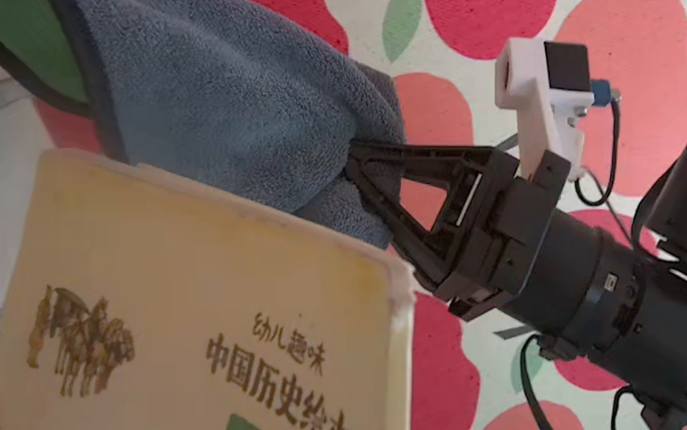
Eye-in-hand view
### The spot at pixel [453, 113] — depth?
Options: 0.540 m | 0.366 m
0.540 m

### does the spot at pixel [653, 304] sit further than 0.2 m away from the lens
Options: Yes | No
Yes

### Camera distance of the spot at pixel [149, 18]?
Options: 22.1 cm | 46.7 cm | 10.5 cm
22.1 cm

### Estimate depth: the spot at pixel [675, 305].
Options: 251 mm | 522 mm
251 mm

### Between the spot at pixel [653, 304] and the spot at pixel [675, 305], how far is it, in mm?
10 mm

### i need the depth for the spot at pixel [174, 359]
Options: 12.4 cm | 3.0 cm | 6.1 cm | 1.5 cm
12.4 cm

